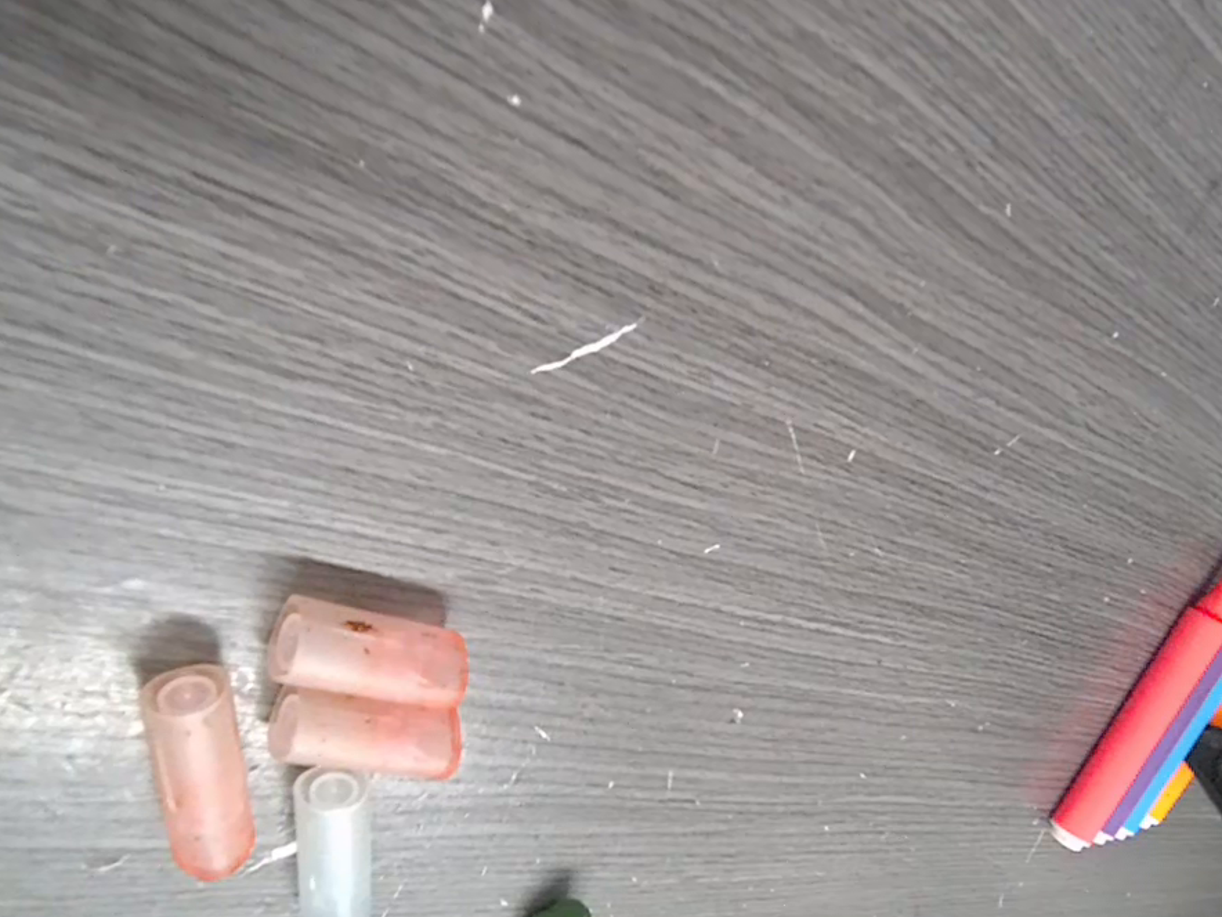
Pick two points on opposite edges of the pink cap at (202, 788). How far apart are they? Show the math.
Actual size ~ 3.8 cm
Opposite edges: (180, 669), (219, 878)
Apparent size = sqrt((219 - 180)**2 + (878 - 669)**2) = 213 px
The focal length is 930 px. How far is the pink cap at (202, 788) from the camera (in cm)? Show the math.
Distance from the camera = focal length * actual size / apparent size = 930 * 3.8 / 213 = 16.6 cm
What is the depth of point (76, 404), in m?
0.142
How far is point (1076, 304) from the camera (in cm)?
24.5
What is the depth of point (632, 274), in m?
0.179
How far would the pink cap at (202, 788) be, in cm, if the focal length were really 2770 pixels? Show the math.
Distance from the camera = focal length * actual size / apparent size = 2770 * 3.8 / 213 = 49.4 cm
